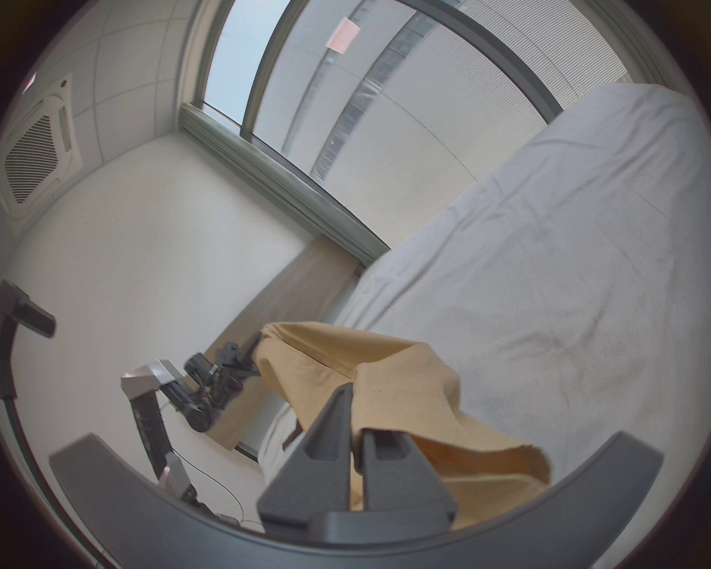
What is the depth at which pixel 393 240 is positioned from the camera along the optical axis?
1.424 metres

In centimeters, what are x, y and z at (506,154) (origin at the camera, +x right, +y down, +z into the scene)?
(82.3, -71.2, 74.5)

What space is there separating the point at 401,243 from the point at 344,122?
89.2cm

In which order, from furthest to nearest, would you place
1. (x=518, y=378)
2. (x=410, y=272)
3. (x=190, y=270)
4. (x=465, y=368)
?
(x=190, y=270), (x=410, y=272), (x=465, y=368), (x=518, y=378)

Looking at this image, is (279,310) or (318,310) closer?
(279,310)

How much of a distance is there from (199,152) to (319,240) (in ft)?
5.029

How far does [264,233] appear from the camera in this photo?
133.9 centimetres

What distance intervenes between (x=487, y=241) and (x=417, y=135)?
877 mm

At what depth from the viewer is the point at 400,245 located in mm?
1216

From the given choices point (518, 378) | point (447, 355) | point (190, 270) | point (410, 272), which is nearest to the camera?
point (518, 378)

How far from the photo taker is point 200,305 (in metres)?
0.910

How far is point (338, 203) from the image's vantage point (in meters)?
1.431

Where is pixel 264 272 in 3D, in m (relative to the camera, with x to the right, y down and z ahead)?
(-0.608, -0.088, 1.211)

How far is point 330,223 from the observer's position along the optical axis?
1.380 meters

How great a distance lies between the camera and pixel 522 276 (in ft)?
0.945

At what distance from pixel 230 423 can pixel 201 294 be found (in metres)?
0.724

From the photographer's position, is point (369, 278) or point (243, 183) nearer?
point (369, 278)

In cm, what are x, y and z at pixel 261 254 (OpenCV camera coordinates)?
(-65.4, -21.7, 126.0)

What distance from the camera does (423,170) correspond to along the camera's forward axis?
1030 millimetres

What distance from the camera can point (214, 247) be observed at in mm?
1097

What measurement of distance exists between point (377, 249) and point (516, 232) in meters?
1.089

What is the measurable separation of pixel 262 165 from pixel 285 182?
24.6 centimetres

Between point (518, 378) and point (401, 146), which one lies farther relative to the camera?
point (401, 146)
